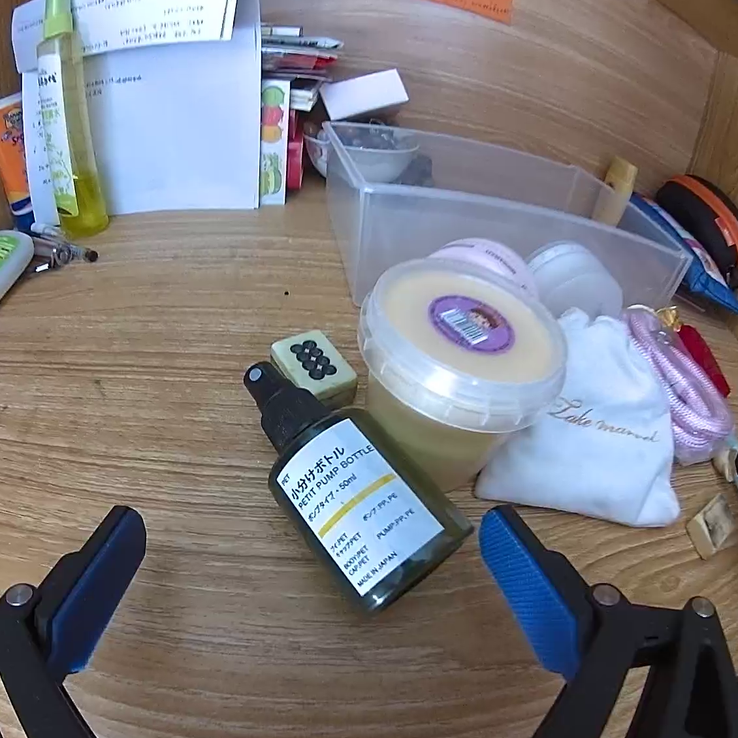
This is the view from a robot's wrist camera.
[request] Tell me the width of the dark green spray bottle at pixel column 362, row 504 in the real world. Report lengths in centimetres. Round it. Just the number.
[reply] 4
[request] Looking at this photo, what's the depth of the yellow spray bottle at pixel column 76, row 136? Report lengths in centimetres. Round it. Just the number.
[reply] 21
